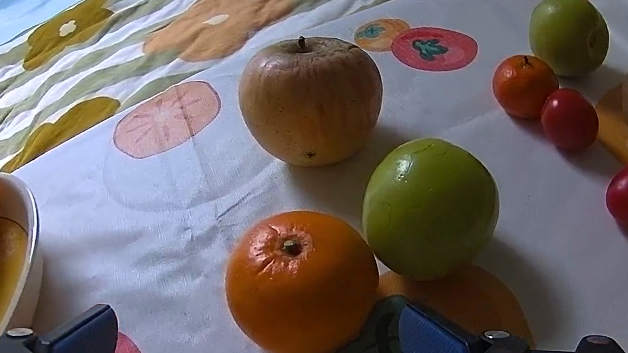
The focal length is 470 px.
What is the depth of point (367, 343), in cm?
17.5
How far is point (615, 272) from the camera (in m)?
0.156
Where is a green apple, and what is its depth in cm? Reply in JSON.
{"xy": [431, 199], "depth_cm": 16.1}
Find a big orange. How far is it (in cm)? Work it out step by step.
Position in the image: (302, 273)
Edges: (225, 284), (377, 284)
Size in pixels = 377 - 225 = 152 px
Actual size ≈ 5.6 cm
Distance from the camera = focal length × actual size / size in pixels = 470 × 5.6 / 152 = 17.3 cm
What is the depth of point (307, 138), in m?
0.218
